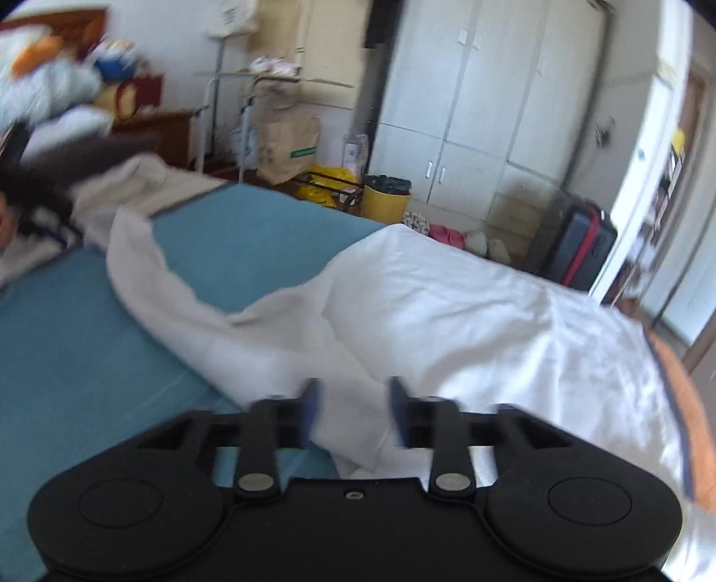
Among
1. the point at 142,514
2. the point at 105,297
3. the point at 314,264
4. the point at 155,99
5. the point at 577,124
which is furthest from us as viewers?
the point at 577,124

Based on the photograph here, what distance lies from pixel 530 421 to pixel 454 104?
182.1 cm

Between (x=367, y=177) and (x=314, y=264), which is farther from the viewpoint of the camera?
(x=367, y=177)

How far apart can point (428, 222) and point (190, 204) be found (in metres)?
1.384

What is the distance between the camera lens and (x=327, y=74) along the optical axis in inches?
62.20

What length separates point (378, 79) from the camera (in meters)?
1.510

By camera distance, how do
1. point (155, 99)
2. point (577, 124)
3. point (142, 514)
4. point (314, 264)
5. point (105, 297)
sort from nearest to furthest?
point (142, 514), point (105, 297), point (314, 264), point (155, 99), point (577, 124)

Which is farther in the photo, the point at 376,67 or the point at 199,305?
the point at 376,67

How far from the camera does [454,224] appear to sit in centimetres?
181.9

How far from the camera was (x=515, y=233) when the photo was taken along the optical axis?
1.762m

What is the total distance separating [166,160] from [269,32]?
47.19 inches

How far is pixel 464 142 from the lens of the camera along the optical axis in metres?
1.551

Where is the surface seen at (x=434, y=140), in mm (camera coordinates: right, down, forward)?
(429, -911, 1581)

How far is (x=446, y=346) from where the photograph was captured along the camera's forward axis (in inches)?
12.30

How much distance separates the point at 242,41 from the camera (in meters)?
1.525

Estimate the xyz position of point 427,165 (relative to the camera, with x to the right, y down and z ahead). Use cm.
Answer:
(39.7, -79.4, 167.0)

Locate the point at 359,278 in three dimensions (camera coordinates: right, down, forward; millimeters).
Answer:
(6, -38, 388)

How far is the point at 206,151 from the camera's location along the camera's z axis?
5.716 ft

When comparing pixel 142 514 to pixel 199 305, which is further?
pixel 199 305

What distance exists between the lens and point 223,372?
0.757 ft

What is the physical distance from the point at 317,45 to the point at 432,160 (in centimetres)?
98.2

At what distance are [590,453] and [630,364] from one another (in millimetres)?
448

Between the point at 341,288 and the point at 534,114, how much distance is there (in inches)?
68.17
